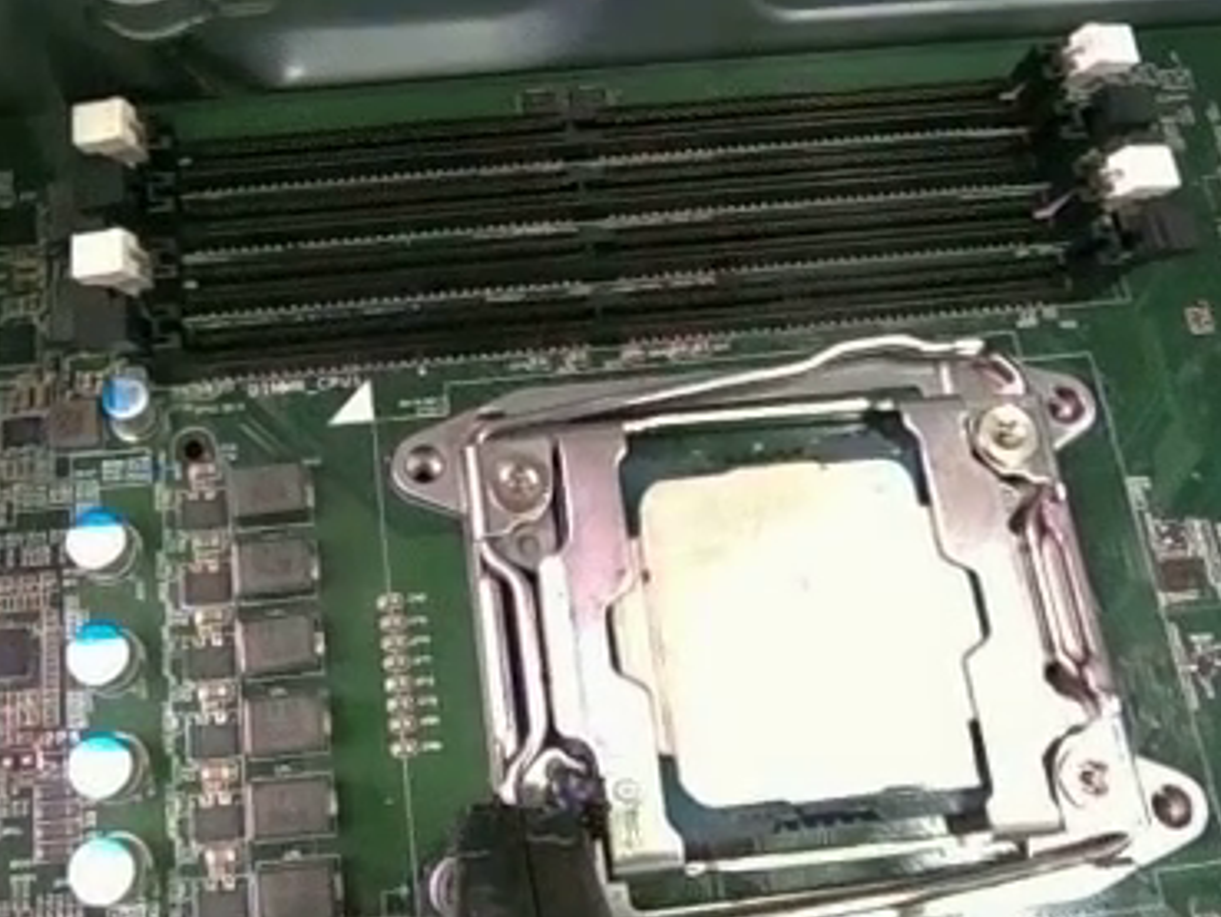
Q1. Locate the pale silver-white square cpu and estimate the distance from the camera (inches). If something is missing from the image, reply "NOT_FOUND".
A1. 815,627, 6.9 in

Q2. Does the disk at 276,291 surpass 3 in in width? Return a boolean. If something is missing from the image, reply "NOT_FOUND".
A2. NOT_FOUND

